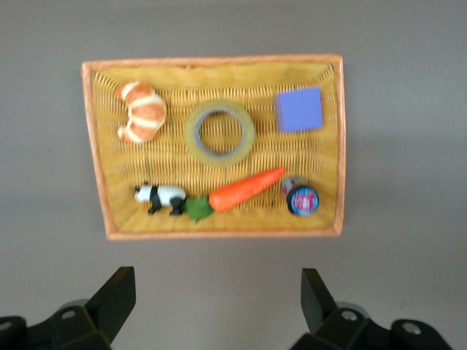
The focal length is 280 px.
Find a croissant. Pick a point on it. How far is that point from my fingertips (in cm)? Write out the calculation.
Where the fingertips would meet: at (218, 284), depth ≈ 16.4 cm
Croissant: at (147, 106), depth ≈ 44.4 cm
Forward = object depth − fingertip depth = 44.4 − 16.4 = 28.0 cm
Right of the fingertips ≈ -13.0 cm
Down from the fingertips ≈ -17.6 cm
Total distance = √(forward² + right² + down²) = √(28.0² + (-13.0)² + (-17.6)²) = 35.5 cm
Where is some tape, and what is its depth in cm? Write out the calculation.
Pixel: (208, 157)
Edges: (184, 133), (255, 133)
Apparent size = 255 − 184 = 71 px
Real size ≈ 11.3 cm
Distance = focal length × real size / apparent size = 280 × 11.3 / 71 = 44.6 cm
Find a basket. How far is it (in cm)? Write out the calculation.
Pixel: (249, 80)
Edges: (92, 151), (345, 144)
Apparent size = √((345 − 92)² + (151 − 144)²) = 253 px
Real size ≈ 39.8 cm
Distance = focal length × real size / apparent size = 280 × 39.8 / 253 = 44.0 cm
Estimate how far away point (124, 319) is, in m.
0.138
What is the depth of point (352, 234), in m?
0.535
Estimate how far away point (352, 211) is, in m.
0.527
